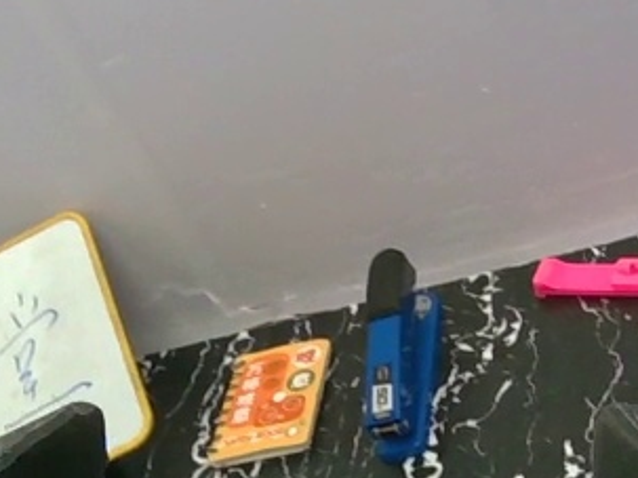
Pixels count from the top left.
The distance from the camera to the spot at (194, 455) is 60.2 cm.
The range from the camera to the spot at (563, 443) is 45.3 cm.
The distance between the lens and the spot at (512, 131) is 57.1 cm.
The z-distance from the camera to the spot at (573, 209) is 59.0 cm.
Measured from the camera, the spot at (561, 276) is 55.1 cm away.
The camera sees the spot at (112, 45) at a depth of 60.9 cm.
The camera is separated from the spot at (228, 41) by 58.4 cm.
